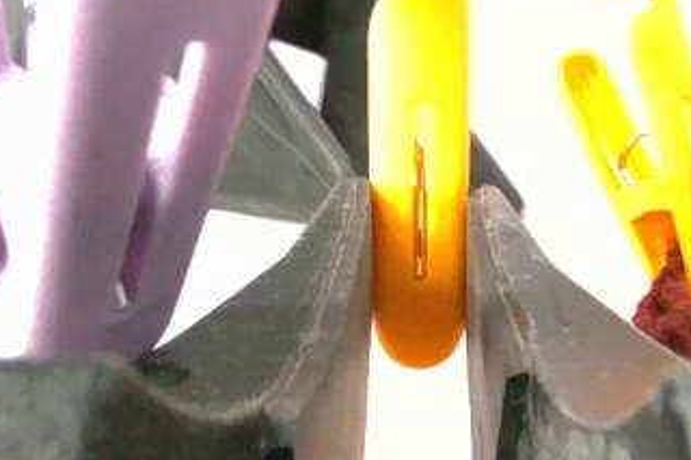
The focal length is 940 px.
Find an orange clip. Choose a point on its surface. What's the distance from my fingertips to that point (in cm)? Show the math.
Where the fingertips would meet: at (420, 208), depth ~ 14.9 cm
Orange clip: at (419, 16), depth ~ 13.3 cm
Ahead = object depth - fingertip depth = 13.3 - 14.9 = -1.6 cm
Right of the fingertips ~ 0.0 cm
Down from the fingertips ~ -2.9 cm
Total distance = sqrt(ahead**2 + right**2 + down**2) = sqrt((-1.6)**2 + 0.0**2 + (-2.9)**2) = 3.3 cm
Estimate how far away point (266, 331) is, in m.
0.087
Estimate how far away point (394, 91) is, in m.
0.136
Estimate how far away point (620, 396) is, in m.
0.070
